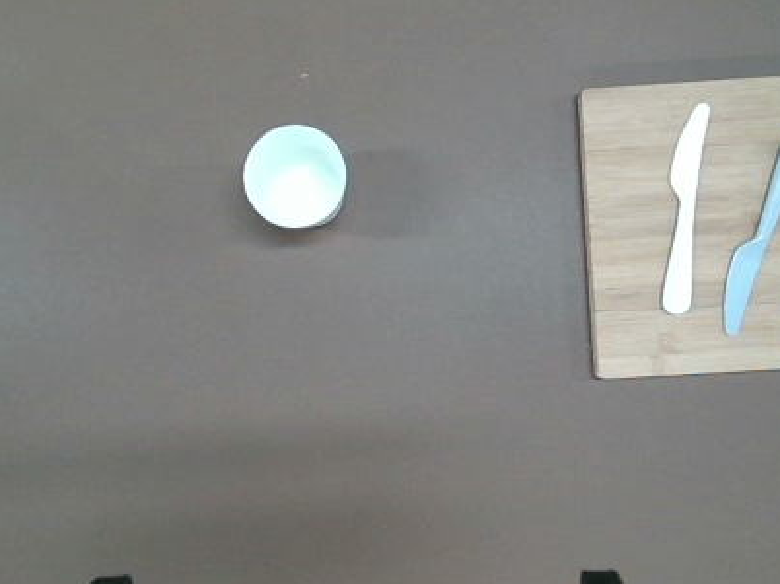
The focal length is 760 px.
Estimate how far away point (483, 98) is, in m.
0.631
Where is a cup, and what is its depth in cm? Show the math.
Location: (296, 164)
Endpoints: (244, 177), (345, 177)
Apparent size = 345 - 244 = 101 px
Actual size ≈ 7.5 cm
Distance = focal length * actual size / apparent size = 760 * 7.5 / 101 = 56.4 cm
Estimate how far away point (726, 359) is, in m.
0.616
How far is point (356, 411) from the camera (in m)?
0.635
